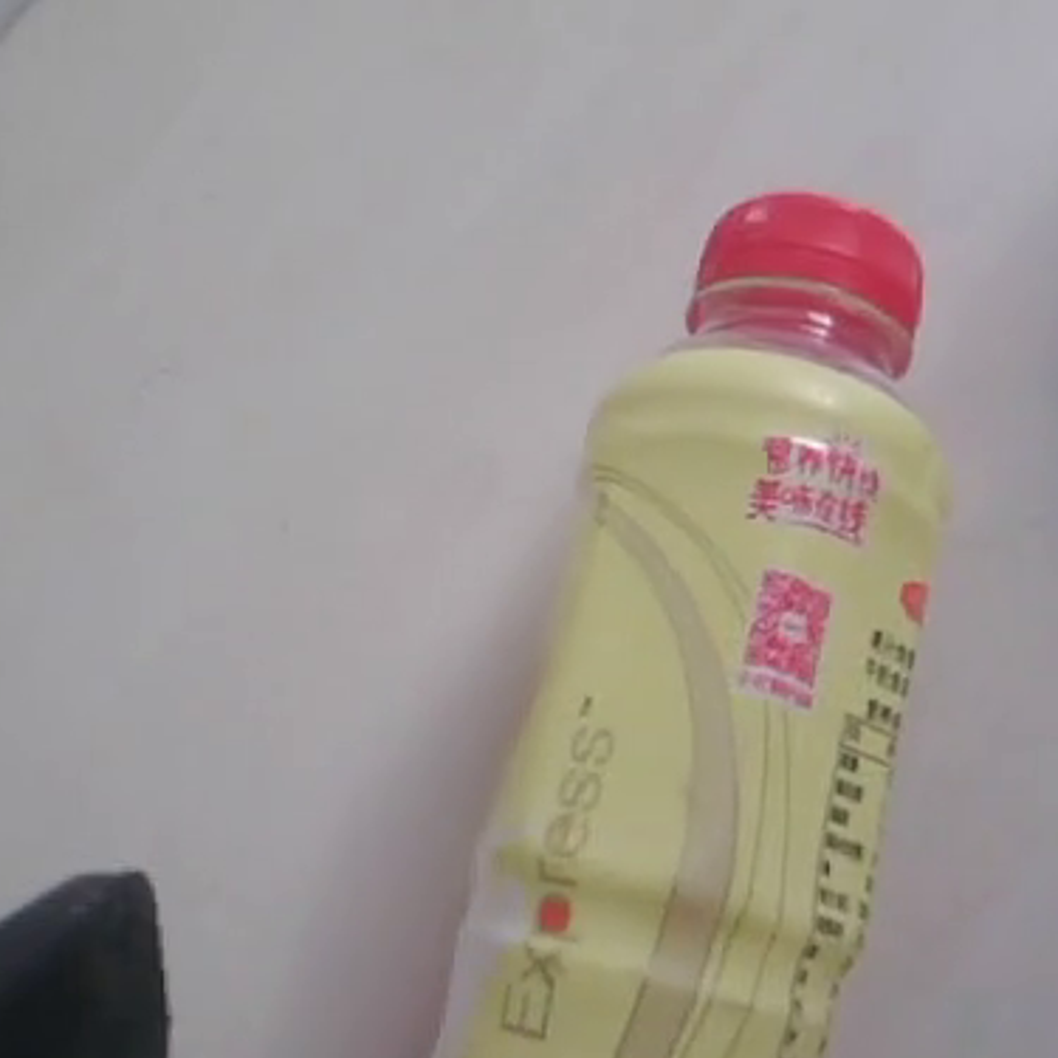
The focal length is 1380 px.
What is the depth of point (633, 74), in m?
0.306
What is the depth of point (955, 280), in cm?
28.4
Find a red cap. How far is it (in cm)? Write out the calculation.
Pixel: (811, 238)
Edges: (711, 233), (921, 275)
Size in the image = √((921 - 711)² + (275 - 233)²) = 214 px
Physical size ≈ 3.7 cm
Depth = focal length · physical size / size in the image = 1380 · 3.7 / 214 = 23.9 cm
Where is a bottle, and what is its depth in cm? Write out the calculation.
Pixel: (667, 918)
Edges: (513, 756), (876, 861)
Size in the image = √((876 - 513)² + (861 - 756)²) = 378 px
Physical size ≈ 5.7 cm
Depth = focal length · physical size / size in the image = 1380 · 5.7 / 378 = 20.8 cm
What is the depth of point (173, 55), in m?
0.318
